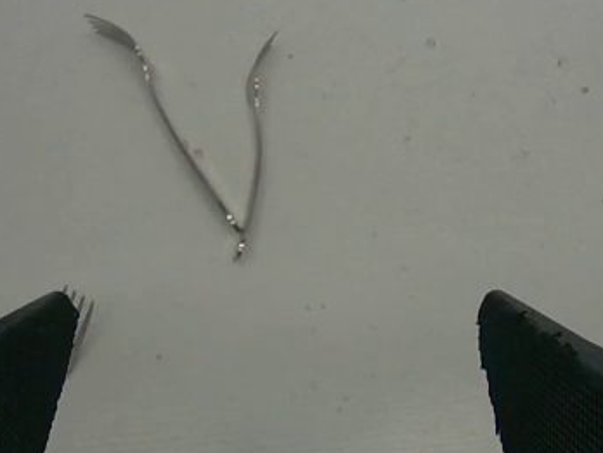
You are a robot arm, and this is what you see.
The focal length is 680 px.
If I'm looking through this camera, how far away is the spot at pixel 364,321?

Estimated at 37.7 cm.

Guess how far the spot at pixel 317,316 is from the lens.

37.9 cm or so.

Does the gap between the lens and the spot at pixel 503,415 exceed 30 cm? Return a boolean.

false

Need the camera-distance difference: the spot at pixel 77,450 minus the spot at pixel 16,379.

22.4 cm behind.

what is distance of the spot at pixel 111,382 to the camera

Roughly 36.2 cm from the viewpoint.

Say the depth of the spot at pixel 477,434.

I'd estimate 34.8 cm.

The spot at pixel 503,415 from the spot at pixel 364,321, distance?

24.4 cm or so.

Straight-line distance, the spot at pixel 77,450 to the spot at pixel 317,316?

Looks like 14.4 cm.

